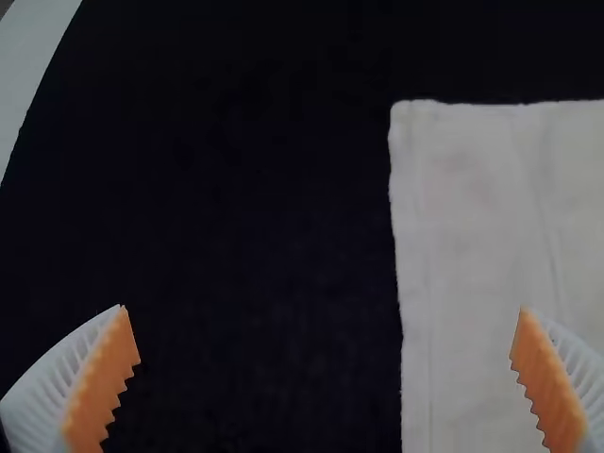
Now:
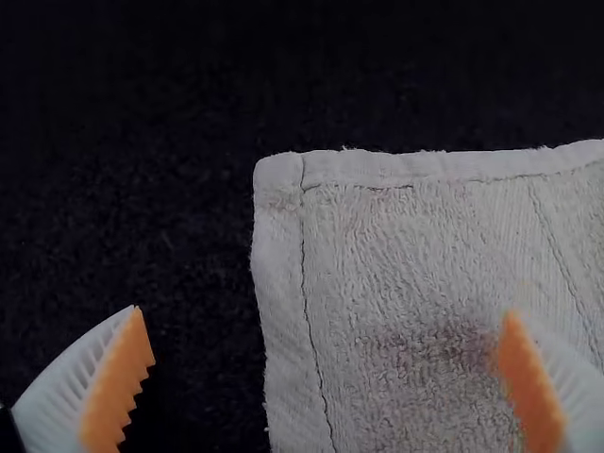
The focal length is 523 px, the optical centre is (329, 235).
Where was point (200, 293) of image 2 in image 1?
[365, 152]
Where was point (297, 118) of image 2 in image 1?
[406, 98]
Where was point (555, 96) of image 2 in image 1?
[531, 88]
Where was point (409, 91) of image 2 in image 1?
[455, 88]
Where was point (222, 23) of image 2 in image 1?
[373, 61]
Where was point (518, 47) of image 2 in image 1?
[515, 68]
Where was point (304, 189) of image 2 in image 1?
[408, 120]
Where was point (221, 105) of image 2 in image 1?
[374, 92]
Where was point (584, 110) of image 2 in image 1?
[548, 94]
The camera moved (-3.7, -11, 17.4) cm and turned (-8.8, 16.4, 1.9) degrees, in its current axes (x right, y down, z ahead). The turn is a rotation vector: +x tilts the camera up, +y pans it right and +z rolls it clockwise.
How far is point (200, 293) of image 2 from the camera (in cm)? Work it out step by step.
Match in image 1: (365, 152)
Lens distortion: small
Without the rotation = (365, 152) rotated by (8.8, -16.4, -1.9) degrees = (207, 65)
Disparity in y = 65 - 293 = -228 px
Pixels from centre = 65 - 235 = -170 px
Depth = (focal length · move down - pixels from centre · move ahead) / disparity = (523 · (-11) - (-170) · 17.4) / (-228) = (-5753 - (-2958)) / (-228) = -2795 / (-228) = 12.3 cm
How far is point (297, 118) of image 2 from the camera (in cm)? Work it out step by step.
Match in image 1: (406, 98)
Lens distortion: too large to triangulate
Depth ≈ 14.3 cm
